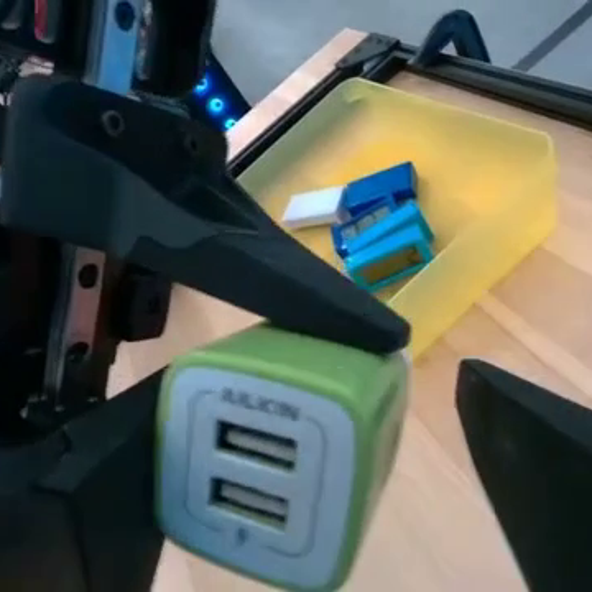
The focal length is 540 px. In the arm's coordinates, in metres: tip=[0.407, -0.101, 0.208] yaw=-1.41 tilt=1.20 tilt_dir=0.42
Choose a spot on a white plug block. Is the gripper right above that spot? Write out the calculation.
White plug block: at (311, 211)
Spot straight below the gripper: (334, 386)
Offset right in the picture ≈ -0.105 m
Offset up in the picture ≈ 0.345 m
Picture right, in the arm's axes = (cos(yaw), sin(yaw)) = (cos(-1.41), sin(-1.41)) = (0.160, -0.987)
Picture up, in the arm's axes = (-sin(yaw), cos(yaw)) = (0.987, 0.160)
Move = offset right × picture right + offset up × picture up = -0.105 × (0.160, -0.987) + 0.345 × (0.987, 0.160) = (0.324, 0.159) m
Target = tip + move = (0.407, -0.101) + (0.324, 0.159) = (0.731, 0.058) m
Distance to move = √(0.324² + 0.159²) = 0.361 m
Lined up (within 0.02 m)? 0.361 ≥ 0.02, so no
